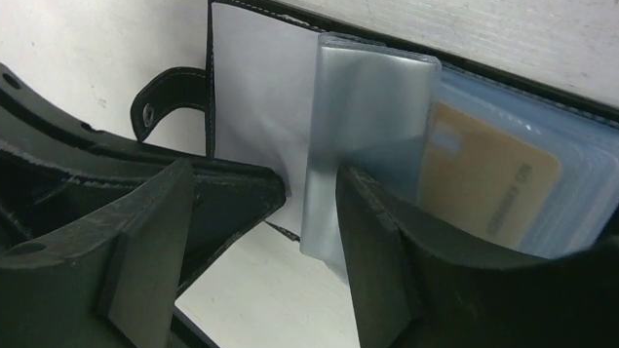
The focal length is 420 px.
Find the left/right offset of the tan card at <491, 174> relative to the tips of the gripper. Give it in cm. A rough figure will do. Answer in JSON. Positive means right.
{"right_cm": 6}
